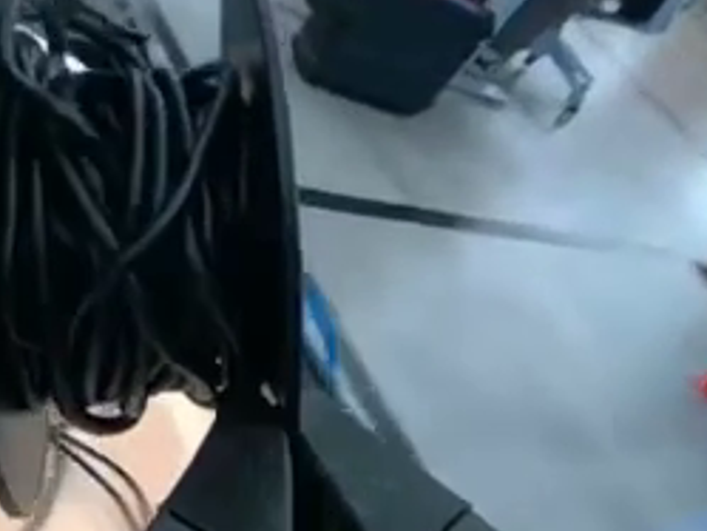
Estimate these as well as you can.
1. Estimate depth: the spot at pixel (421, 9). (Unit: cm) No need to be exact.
About 273 cm.
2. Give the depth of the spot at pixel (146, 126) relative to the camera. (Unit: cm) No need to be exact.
That's 11 cm.
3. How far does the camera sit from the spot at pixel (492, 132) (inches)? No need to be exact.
I'd estimate 132 in.
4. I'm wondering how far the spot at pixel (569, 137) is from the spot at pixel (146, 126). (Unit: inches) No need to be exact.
Best guess: 149 in.
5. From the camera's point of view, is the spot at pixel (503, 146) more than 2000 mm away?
Yes
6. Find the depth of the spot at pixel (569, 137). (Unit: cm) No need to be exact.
It's roughly 376 cm from the lens.
